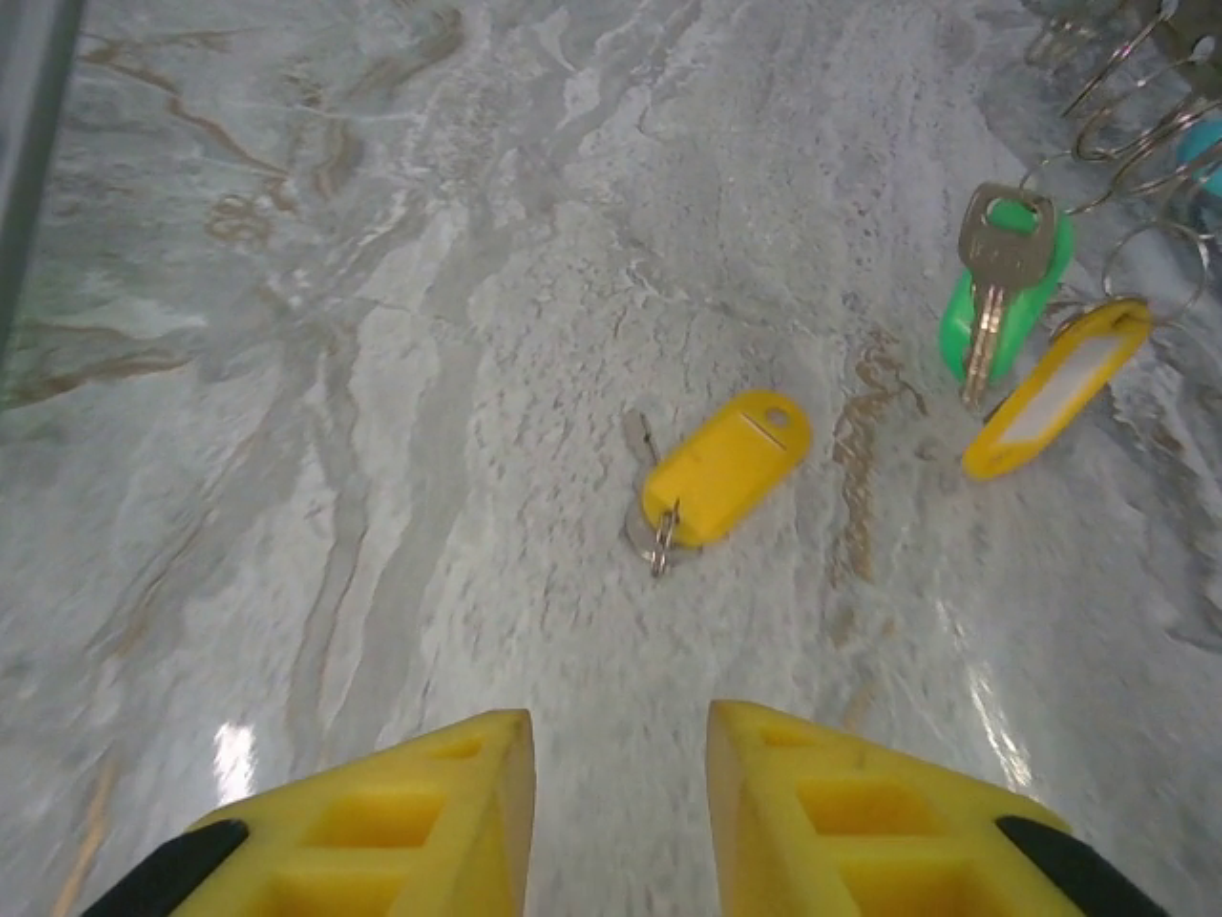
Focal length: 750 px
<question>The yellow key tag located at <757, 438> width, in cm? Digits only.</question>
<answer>2.1</answer>
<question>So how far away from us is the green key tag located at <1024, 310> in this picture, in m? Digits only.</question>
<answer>0.164</answer>
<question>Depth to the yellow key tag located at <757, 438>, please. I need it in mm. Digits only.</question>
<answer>177</answer>
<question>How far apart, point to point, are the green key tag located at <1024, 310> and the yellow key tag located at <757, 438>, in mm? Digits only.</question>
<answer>65</answer>
